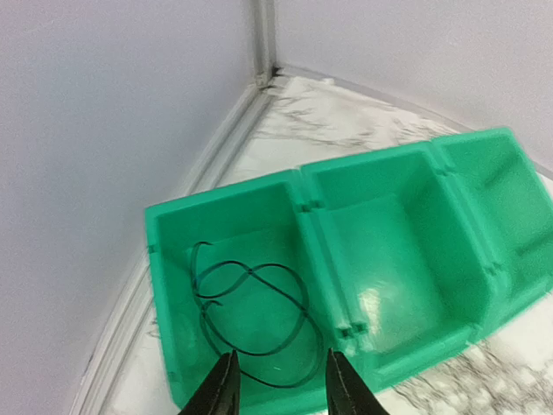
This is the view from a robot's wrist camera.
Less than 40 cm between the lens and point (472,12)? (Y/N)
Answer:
Y
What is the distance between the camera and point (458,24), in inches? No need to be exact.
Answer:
10 in
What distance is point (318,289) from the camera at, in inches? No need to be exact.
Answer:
7 in
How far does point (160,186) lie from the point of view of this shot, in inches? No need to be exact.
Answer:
12 in
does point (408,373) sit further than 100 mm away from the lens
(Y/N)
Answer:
Y
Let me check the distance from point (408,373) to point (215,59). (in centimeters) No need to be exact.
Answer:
38 cm
